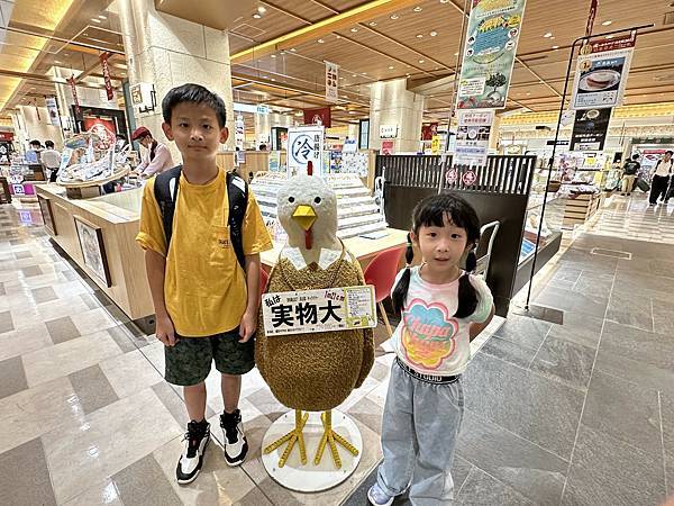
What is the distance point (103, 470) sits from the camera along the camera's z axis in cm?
155

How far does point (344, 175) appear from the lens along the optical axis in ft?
9.50

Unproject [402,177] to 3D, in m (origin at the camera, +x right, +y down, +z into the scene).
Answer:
(0.77, -0.89, 3.84)

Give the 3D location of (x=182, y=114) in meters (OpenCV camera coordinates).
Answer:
(-0.52, -0.47, 1.11)

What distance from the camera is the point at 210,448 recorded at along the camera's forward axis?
65.8 inches

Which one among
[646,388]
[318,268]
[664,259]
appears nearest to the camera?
[318,268]

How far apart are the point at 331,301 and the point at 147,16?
5.25 meters

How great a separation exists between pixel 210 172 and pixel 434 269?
2.93 ft

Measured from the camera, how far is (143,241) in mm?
1210

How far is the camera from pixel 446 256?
3.44 ft

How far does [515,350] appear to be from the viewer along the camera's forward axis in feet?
8.43

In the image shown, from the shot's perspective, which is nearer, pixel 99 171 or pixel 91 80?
pixel 99 171

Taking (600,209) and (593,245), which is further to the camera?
(600,209)

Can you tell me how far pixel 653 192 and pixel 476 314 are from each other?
15.2 metres

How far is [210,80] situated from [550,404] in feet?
18.9

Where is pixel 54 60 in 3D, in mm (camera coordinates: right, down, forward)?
(-6745, -4599, 7793)

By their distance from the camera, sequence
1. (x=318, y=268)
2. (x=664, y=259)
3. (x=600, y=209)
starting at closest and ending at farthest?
(x=318, y=268) < (x=664, y=259) < (x=600, y=209)

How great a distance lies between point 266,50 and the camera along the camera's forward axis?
690cm

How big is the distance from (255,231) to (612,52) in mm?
3112

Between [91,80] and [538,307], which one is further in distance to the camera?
[91,80]

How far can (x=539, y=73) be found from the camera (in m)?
8.41

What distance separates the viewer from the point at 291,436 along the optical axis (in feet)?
5.37

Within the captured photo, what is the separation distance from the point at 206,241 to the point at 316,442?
118 centimetres
